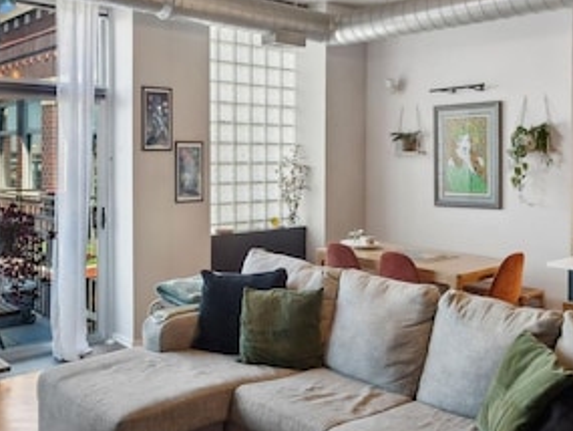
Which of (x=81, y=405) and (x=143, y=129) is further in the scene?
(x=143, y=129)

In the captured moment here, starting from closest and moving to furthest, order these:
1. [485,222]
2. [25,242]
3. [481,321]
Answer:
[481,321] < [25,242] < [485,222]

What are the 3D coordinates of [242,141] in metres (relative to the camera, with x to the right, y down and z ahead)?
(-0.43, -0.71, 7.42)

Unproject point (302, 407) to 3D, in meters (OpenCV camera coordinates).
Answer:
(0.07, 0.84, 3.14)

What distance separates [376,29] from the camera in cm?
655

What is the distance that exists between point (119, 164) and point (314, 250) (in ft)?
7.91

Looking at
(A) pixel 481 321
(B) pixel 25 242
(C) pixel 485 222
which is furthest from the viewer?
(C) pixel 485 222

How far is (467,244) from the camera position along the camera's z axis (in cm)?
703

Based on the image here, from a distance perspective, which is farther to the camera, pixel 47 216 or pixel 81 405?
pixel 47 216

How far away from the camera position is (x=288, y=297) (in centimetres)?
388

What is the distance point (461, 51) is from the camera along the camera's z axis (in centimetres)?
707

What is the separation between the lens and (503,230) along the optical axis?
266 inches

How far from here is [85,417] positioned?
129 inches

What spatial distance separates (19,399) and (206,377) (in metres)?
1.88

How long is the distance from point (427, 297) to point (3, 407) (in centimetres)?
283

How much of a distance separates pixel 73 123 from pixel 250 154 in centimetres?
215

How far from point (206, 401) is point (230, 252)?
11.9 ft

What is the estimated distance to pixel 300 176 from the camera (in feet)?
25.3

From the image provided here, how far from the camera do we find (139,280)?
6064mm

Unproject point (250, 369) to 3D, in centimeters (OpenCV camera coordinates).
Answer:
(-18, 78, 369)

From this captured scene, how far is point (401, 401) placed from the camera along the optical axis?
3235 mm

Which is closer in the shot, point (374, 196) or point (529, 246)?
point (529, 246)

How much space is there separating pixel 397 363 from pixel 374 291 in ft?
1.46
